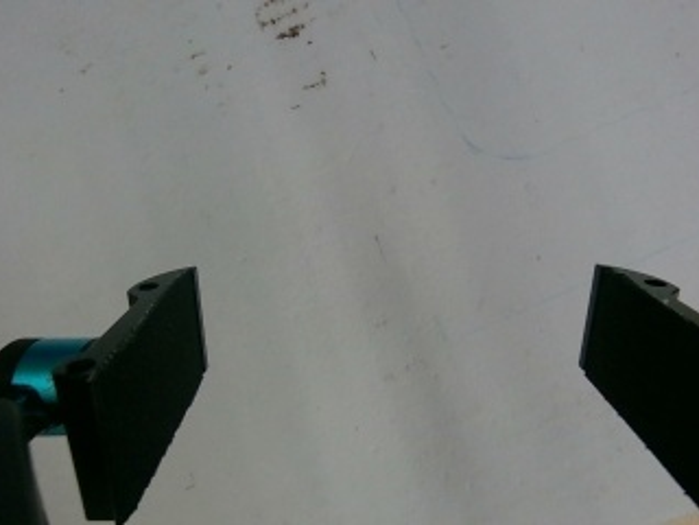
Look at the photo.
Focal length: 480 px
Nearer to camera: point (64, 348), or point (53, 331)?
point (64, 348)

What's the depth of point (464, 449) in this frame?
24.2 centimeters

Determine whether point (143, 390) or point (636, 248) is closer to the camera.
point (143, 390)

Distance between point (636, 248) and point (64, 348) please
26.2 centimeters

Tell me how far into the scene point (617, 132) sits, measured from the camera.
25.4 centimeters

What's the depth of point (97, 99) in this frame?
26.4 centimeters

